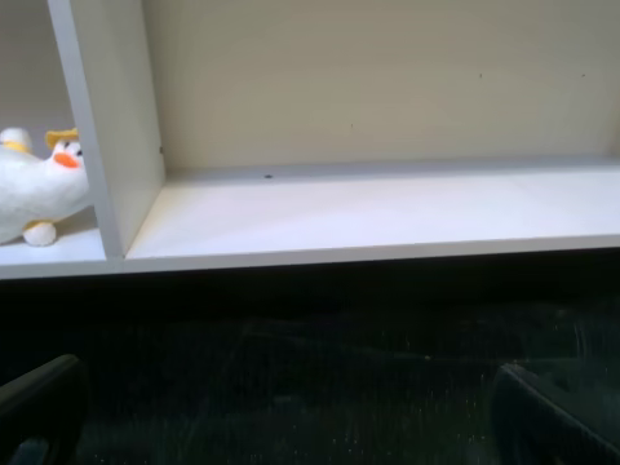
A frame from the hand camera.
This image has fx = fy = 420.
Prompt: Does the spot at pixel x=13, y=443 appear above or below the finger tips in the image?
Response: below

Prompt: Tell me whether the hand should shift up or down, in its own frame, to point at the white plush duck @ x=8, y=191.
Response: down

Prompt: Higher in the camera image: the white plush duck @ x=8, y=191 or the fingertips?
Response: the white plush duck @ x=8, y=191

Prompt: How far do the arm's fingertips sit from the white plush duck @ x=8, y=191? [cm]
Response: approx 29.1 cm

